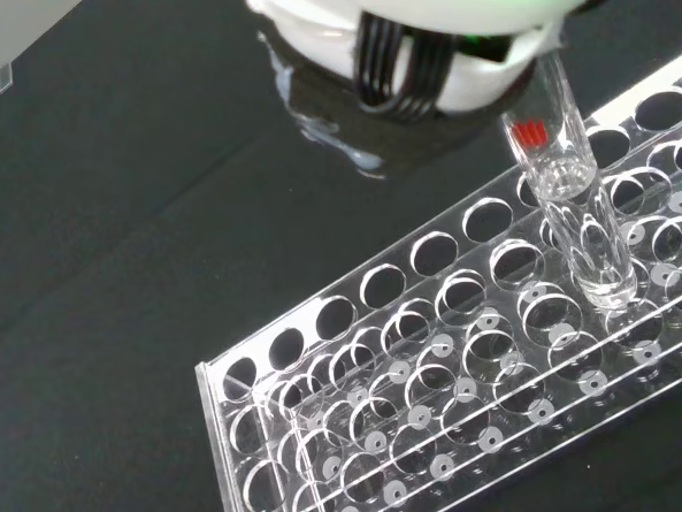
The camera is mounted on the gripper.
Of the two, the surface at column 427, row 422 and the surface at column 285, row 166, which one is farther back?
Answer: Probably the surface at column 285, row 166.
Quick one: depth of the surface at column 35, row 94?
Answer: Roughly 64.9 cm from the viewpoint.
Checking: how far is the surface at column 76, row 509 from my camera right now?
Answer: 39.7 cm, roughly.
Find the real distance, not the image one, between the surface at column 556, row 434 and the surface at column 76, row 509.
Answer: That's roughly 26.9 cm.
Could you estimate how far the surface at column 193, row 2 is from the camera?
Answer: The surface at column 193, row 2 sits about 58.5 cm away.
